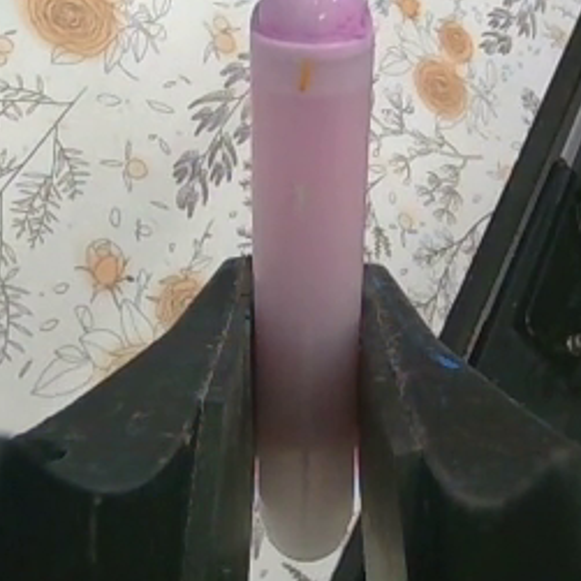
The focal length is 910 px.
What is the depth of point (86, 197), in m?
0.374
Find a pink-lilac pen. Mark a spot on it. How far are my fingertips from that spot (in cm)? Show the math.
Where the fingertips would meet: at (306, 282), depth ≈ 14.9 cm
Pink-lilac pen: at (311, 24), depth ≈ 9.8 cm
Forward = object depth - fingertip depth = 9.8 - 14.9 = -5.1 cm
Right of the fingertips ≈ 0.1 cm
Down from the fingertips ≈ -3.4 cm
Straight-line distance = √(forward² + right² + down²) = √((-5.1)² + 0.1² + (-3.4)²) = 6.1 cm
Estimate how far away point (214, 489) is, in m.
0.072
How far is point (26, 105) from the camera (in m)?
0.375
